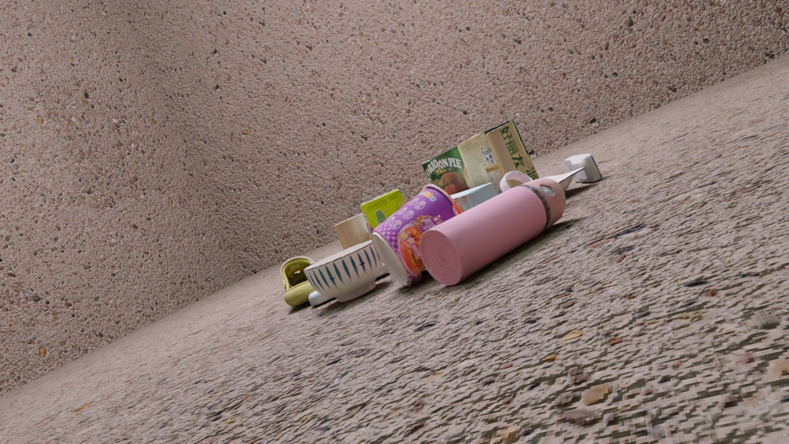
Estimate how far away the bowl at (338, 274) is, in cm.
82.7
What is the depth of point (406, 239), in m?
0.667
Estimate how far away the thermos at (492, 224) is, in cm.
65.6
